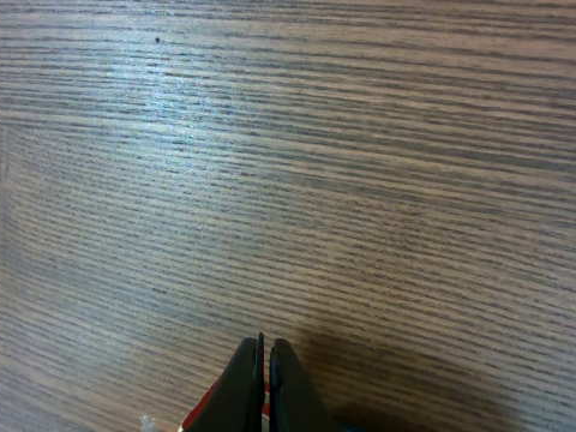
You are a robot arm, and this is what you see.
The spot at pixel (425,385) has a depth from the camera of 0.104 m.
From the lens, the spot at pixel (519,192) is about 0.093 m away.
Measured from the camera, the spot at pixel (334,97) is 0.100 m away.
